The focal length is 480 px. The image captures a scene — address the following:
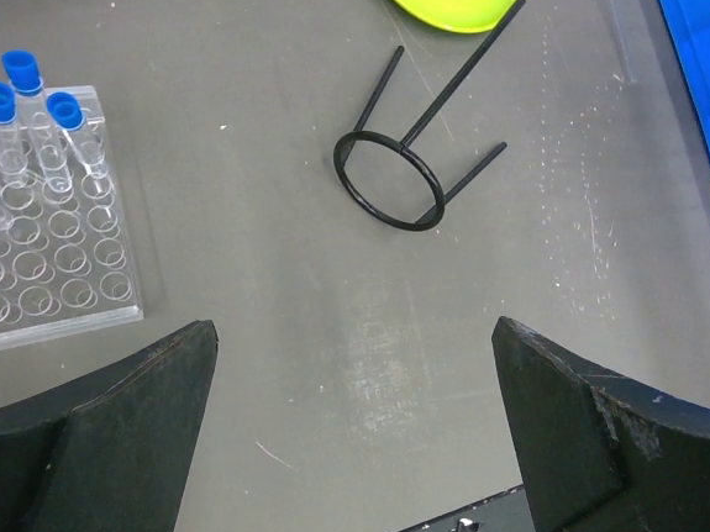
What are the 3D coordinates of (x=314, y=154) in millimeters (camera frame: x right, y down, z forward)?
(-29, -78, 341)

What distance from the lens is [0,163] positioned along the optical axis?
0.252 metres

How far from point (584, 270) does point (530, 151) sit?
10.9 centimetres

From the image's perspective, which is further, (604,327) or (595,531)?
(604,327)

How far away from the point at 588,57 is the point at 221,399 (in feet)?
1.425

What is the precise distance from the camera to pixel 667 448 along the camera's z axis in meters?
0.065

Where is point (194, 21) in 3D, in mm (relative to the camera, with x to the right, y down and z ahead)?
(-111, -169, 331)

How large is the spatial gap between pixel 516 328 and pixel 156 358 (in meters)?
0.092

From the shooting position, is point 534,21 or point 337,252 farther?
point 534,21

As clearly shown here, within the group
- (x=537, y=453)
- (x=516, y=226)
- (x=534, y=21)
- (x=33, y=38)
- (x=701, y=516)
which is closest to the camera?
(x=701, y=516)

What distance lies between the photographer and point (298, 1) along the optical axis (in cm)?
36.0

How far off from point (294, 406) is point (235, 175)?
0.155m

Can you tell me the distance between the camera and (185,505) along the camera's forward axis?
0.274 m

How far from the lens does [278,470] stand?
29.4cm

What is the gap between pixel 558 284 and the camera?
0.388 metres

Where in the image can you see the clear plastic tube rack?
[41, 237]

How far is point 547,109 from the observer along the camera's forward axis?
1.375ft

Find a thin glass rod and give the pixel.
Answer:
(615,29)

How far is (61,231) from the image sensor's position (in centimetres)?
26.1
